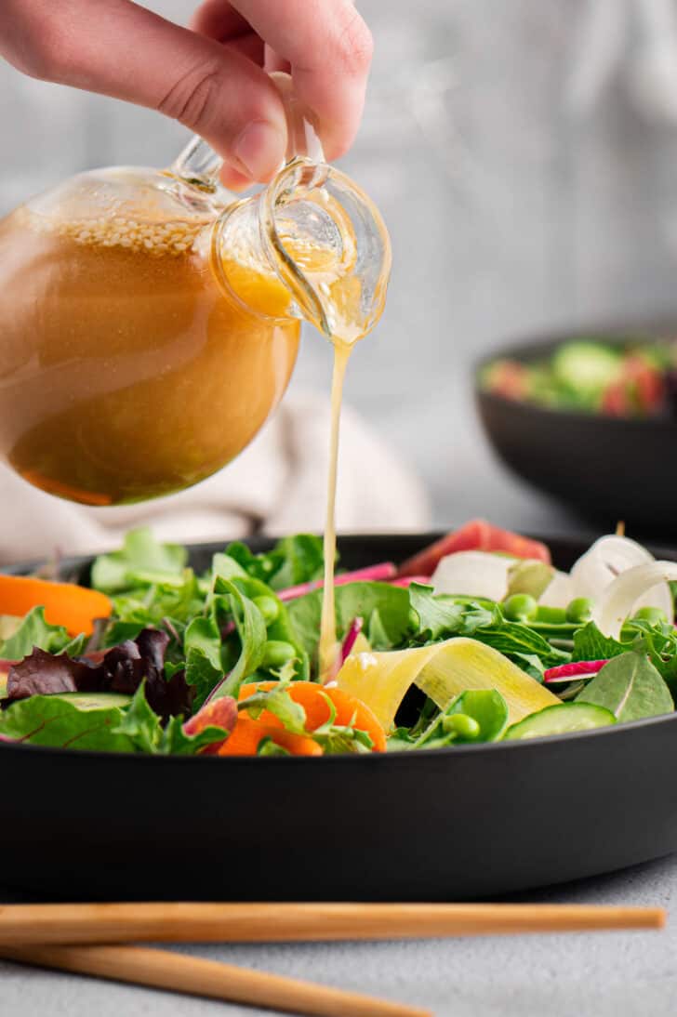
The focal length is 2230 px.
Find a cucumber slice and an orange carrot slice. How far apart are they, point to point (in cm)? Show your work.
Cucumber slice: pixel (560, 721), depth ≈ 64.4 cm
Orange carrot slice: pixel (321, 707), depth ≈ 64.9 cm
Gap in the image plane ≈ 6.9 cm
Depth gap = 64.9 - 64.4 = 0.5 cm
Total distance = √(gap in the image plane² + depth gap²) = √(6.9² + 0.5²) = 6.9 cm
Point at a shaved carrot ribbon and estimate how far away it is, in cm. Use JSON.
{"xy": [440, 678], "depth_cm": 67.8}
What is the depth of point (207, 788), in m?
0.590
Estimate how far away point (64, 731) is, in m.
0.634
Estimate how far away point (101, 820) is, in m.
0.600
